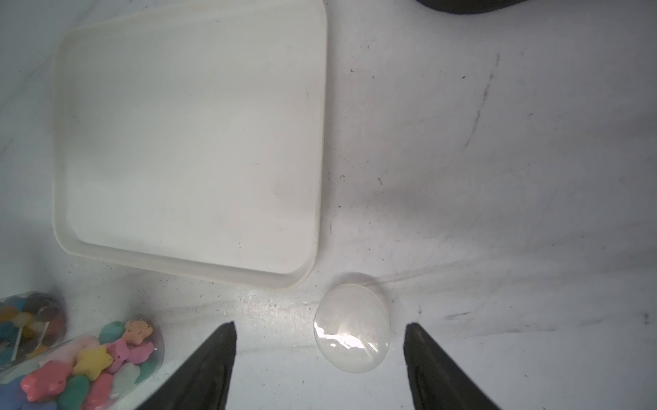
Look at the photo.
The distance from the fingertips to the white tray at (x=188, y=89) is 22 centimeters.
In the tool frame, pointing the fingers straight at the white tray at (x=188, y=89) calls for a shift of 12 centimeters left and 8 centimeters up.
